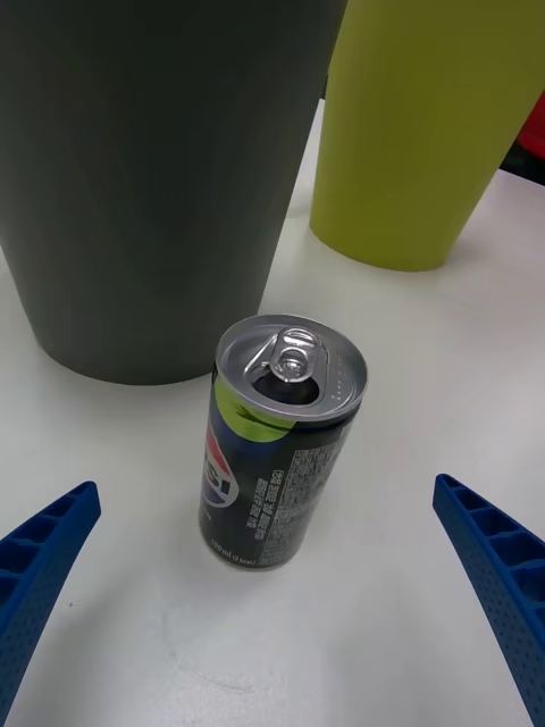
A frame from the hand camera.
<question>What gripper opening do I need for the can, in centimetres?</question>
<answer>approx. 4.7 centimetres</answer>
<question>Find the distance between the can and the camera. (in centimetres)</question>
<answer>approx. 13.6 centimetres</answer>
